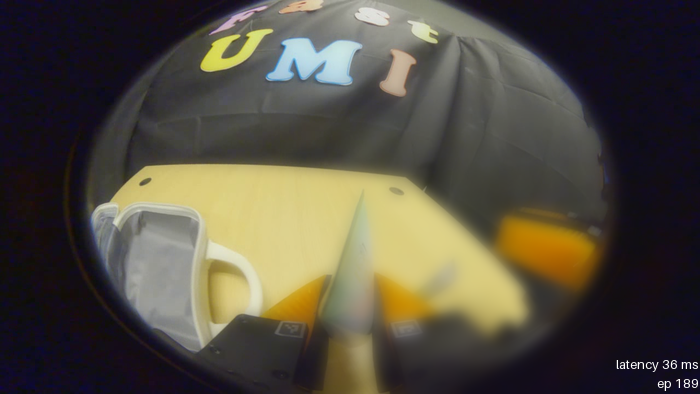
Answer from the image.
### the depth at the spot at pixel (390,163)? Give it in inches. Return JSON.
{"value_in": 31.3}

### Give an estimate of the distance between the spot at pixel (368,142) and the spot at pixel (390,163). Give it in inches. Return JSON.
{"value_in": 6.1}

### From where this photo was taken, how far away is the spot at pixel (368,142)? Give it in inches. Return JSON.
{"value_in": 30.5}

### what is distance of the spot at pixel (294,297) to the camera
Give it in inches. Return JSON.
{"value_in": 3.6}

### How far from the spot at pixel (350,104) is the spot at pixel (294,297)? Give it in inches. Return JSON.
{"value_in": 32.0}

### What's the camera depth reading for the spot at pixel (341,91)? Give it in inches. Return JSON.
{"value_in": 24.9}

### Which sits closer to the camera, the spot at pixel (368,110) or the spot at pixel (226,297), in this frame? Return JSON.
{"value": "spot at pixel (226,297)"}

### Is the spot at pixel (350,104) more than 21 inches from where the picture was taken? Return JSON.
{"value": true}

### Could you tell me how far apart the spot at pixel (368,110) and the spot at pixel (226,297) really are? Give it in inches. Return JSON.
{"value_in": 34.7}

